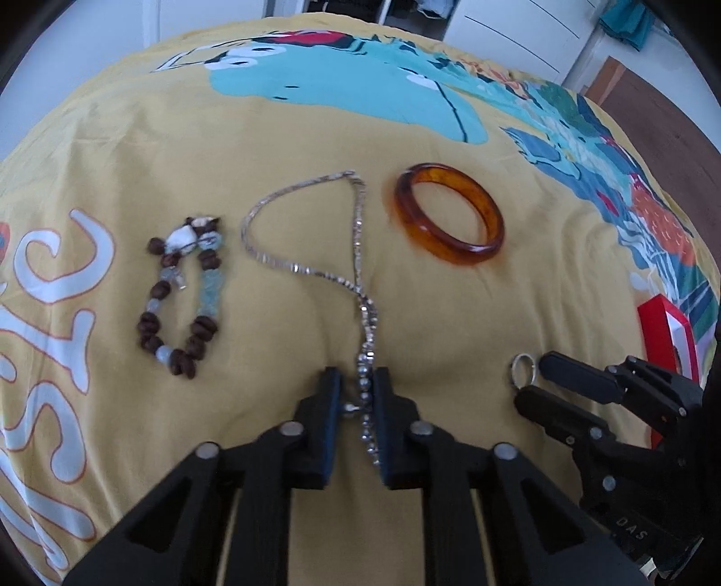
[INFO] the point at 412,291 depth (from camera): 12.7 cm
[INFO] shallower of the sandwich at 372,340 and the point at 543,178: no sandwich in view
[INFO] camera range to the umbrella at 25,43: no umbrella in this image
